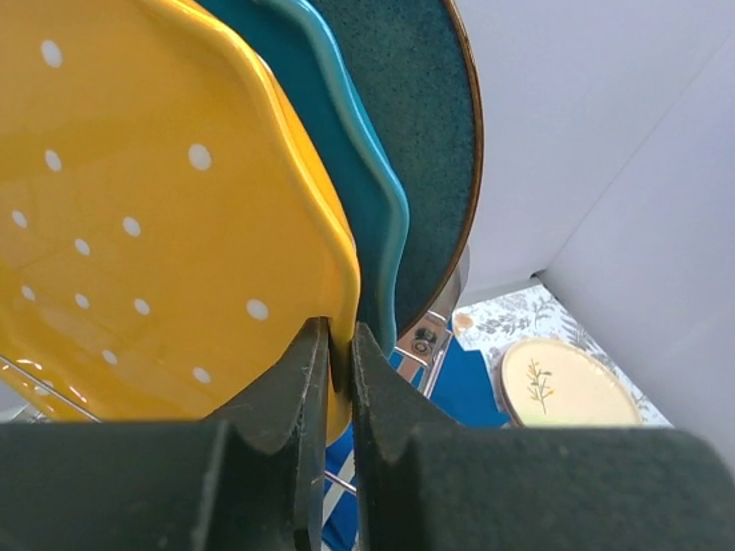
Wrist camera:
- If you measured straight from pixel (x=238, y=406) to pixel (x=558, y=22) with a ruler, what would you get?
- about 22.7 in
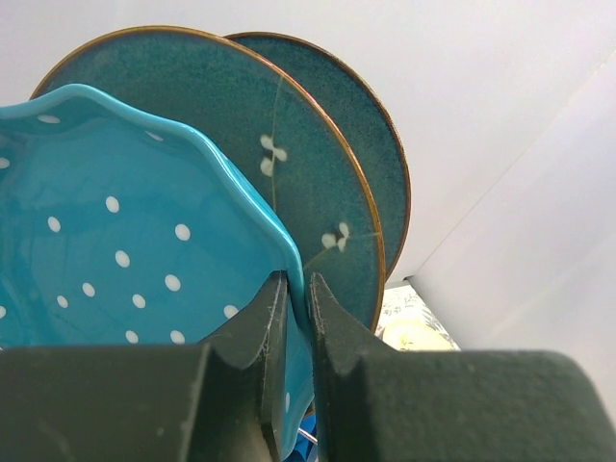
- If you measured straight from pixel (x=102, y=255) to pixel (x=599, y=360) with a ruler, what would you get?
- about 35.2 in
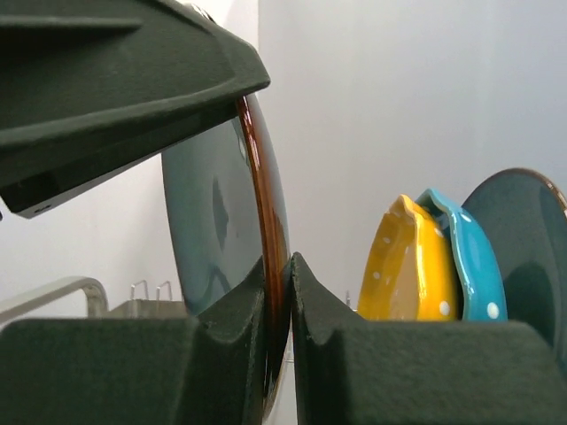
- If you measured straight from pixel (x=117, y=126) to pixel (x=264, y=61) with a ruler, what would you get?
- about 24.6 in
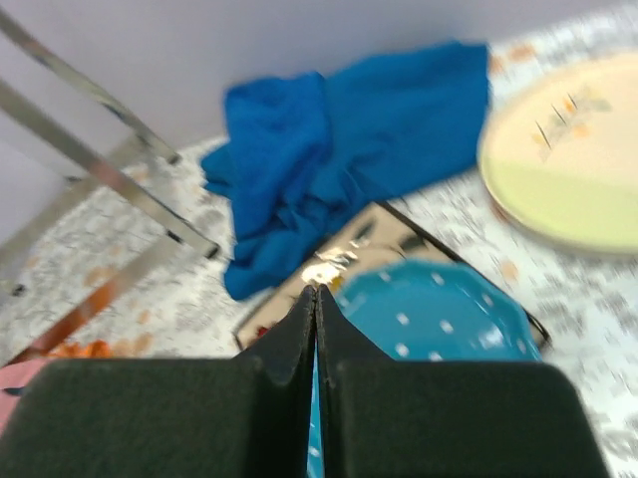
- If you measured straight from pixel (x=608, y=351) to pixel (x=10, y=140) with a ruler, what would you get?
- about 40.8 in
